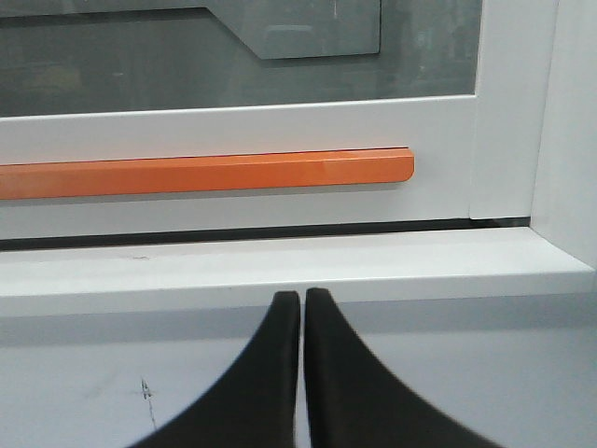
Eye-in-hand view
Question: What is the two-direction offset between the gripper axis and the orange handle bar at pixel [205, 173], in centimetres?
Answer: 7.5 to the left; 3.7 down

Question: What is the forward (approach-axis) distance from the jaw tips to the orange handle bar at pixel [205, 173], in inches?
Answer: 10.5

